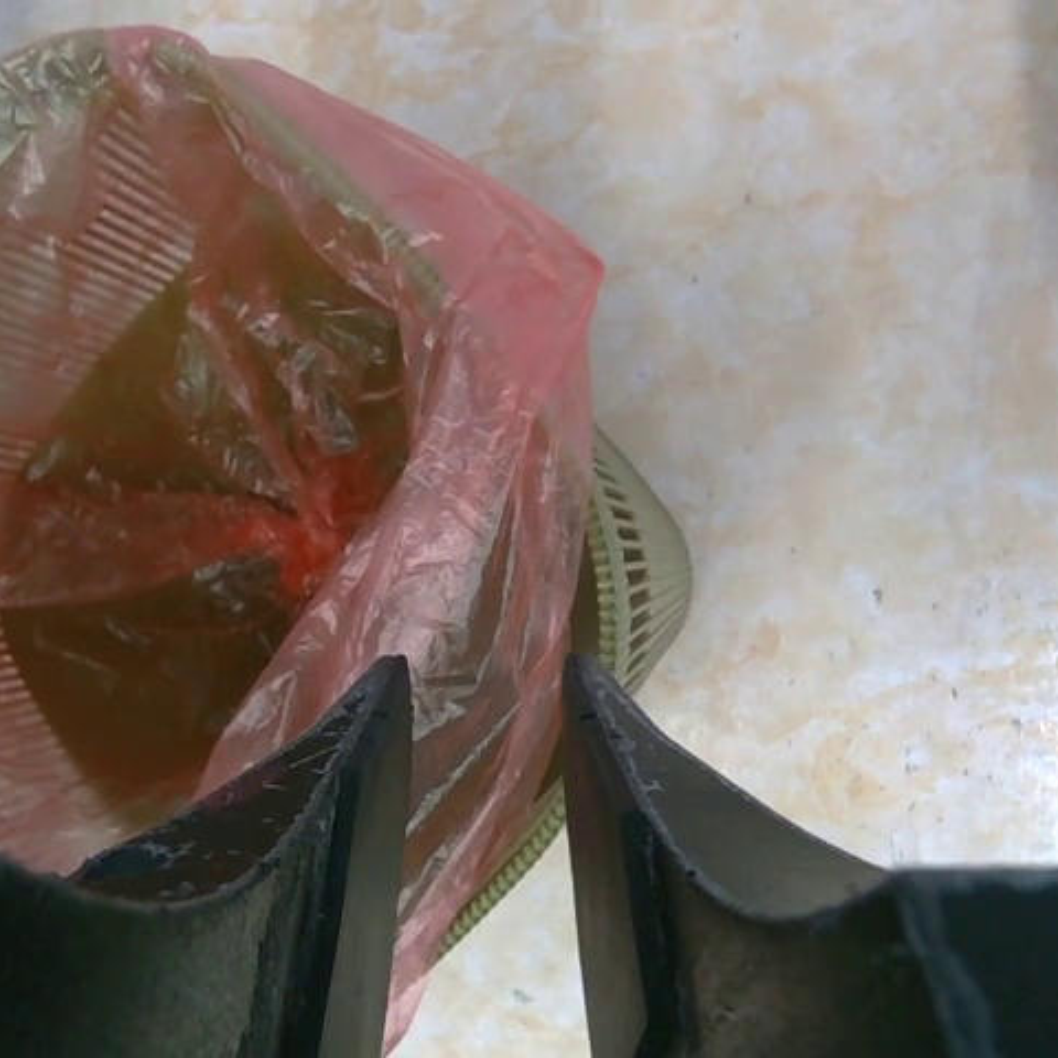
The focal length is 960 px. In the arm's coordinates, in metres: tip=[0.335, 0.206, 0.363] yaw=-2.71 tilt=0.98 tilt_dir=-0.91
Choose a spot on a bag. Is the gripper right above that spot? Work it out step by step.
Bag: at (142, 446)
Where the gripper would land: (720, 626)
Error right in the image ≈ -0.193 m
Error up in the image ≈ 0.069 m
Image right, in the arm's axes = (cos(yaw), sin(yaw)) = (cos(-2.71), sin(-2.71)) = (-0.908, -0.418)
Image up, in the arm's axes = (-sin(yaw), cos(yaw)) = (0.418, -0.908)
Move = error right × image right + error up × image up = -0.193 × (-0.908, -0.418) + 0.069 × (0.418, -0.908) = (0.204, 0.018) m
Target = tip + move = (0.335, 0.206) + (0.204, 0.018) = (0.539, 0.224) m
Distance to move = √(0.204² + 0.018²) = 0.205 m
Lined up (within 0.02 m)? 0.205 ≥ 0.02, so no
